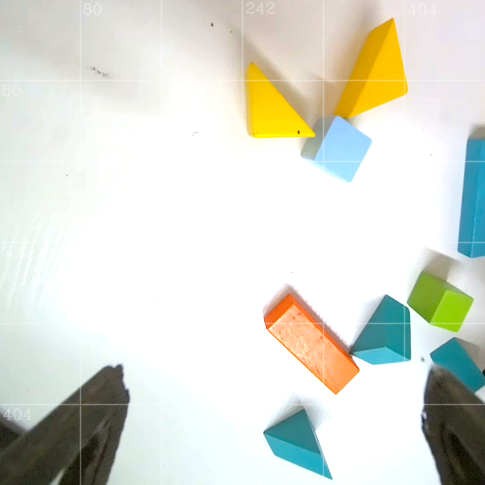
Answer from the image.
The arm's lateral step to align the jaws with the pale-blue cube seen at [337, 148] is 4.0 centimetres right.
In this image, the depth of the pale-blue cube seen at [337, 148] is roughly 19.0 centimetres.
